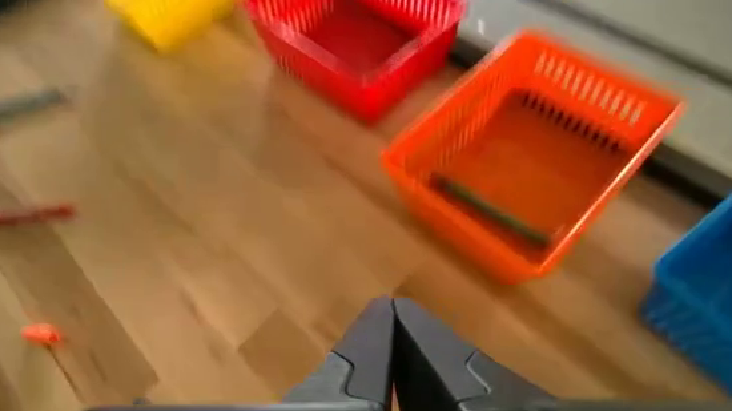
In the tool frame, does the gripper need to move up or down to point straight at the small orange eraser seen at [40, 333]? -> In the gripper's frame, pointing straight at the small orange eraser seen at [40, 333] requires the gripper to move down.
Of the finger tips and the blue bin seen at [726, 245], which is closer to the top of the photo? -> The blue bin seen at [726, 245] is nearer the top of the photo than the finger tips.
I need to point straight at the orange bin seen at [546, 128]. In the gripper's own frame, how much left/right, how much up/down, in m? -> To line the gripper up with the orange bin seen at [546, 128] in its own frame, it should move 0.130 m right and 0.022 m up.
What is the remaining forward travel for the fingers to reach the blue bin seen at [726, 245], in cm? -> The blue bin seen at [726, 245]: 15.2 cm.
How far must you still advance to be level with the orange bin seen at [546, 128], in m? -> 0.230 m or so.
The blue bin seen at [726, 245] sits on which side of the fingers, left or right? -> Looks like right.
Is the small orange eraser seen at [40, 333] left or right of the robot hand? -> It's left for the small orange eraser seen at [40, 333].
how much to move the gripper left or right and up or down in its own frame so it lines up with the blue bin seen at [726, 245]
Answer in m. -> The sideways and vertical offset from the gripper's axis to the blue bin seen at [726, 245] is 0.219 m right and 0.040 m down.
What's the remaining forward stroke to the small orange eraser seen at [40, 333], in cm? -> Approximately 13.8 cm.
